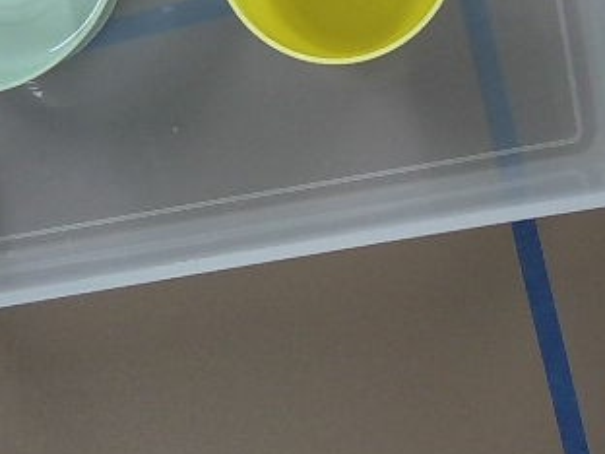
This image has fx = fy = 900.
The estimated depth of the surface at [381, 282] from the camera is 366 millimeters.
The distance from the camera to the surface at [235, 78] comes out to 364 millimeters.
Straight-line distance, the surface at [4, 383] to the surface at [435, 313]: 180 millimeters.
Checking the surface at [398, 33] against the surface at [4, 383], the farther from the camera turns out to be the surface at [4, 383].
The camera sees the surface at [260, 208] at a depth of 366 millimeters.
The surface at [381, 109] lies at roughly 360 millimeters from the camera.
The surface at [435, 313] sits 365 millimeters from the camera.
